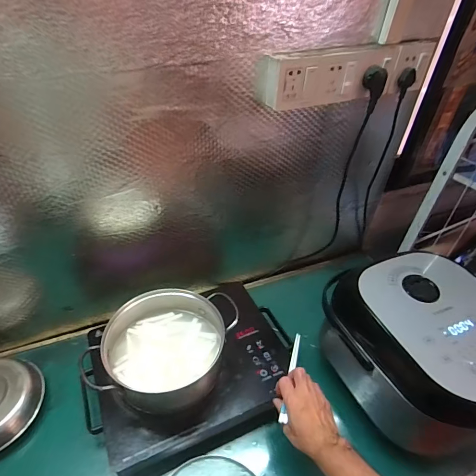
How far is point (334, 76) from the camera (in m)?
0.623
